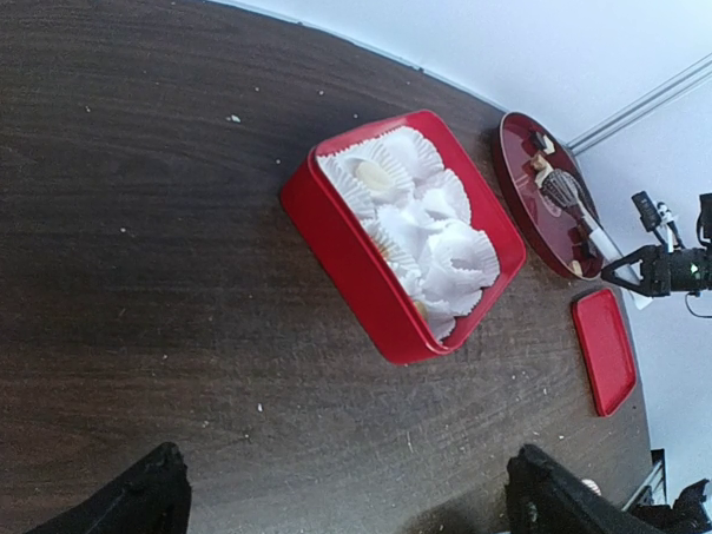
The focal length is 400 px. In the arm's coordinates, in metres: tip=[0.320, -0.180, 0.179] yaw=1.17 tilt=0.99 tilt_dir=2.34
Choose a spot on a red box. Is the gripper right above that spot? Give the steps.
Red box: at (351, 259)
Going straight down, the gripper lands at: (211, 449)
Offset right in the image ≈ 0.079 m
Offset up in the image ≈ 0.138 m
Image right, in the arm's axes = (cos(yaw), sin(yaw)) = (cos(1.17), sin(1.17)) = (0.390, 0.921)
Image up, in the arm's axes = (-sin(yaw), cos(yaw)) = (-0.921, 0.390)
Move = offset right × image right + offset up × image up = 0.079 × (0.390, 0.921) + 0.138 × (-0.921, 0.390) = (-0.096, 0.127) m
Target = tip + move = (0.320, -0.180) + (-0.096, 0.127) = (0.224, -0.053) m
Length of the move = √((-0.096)² + 0.127²) = 0.159 m
Lined up (within 0.02 m)? 0.159 ≥ 0.02, so no
